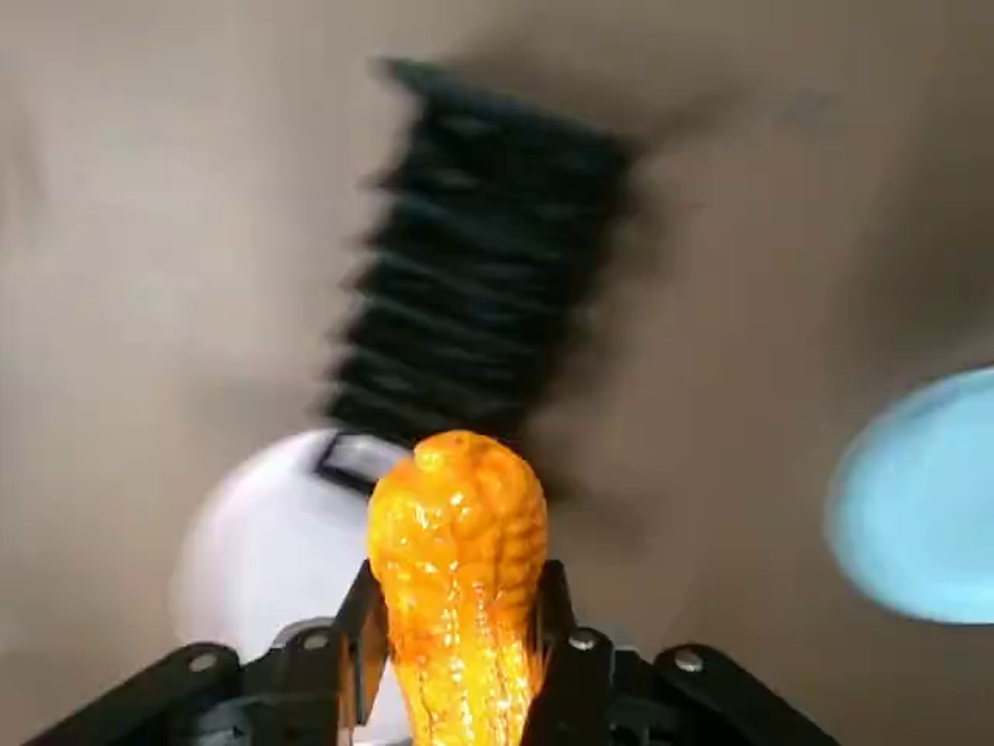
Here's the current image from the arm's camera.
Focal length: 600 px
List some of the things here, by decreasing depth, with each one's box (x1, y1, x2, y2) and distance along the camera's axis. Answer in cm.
light blue plate: [826, 368, 994, 623]; 38.8 cm
white plate: [172, 431, 410, 744]; 35.9 cm
black dish rack: [325, 61, 634, 448]; 32.5 cm

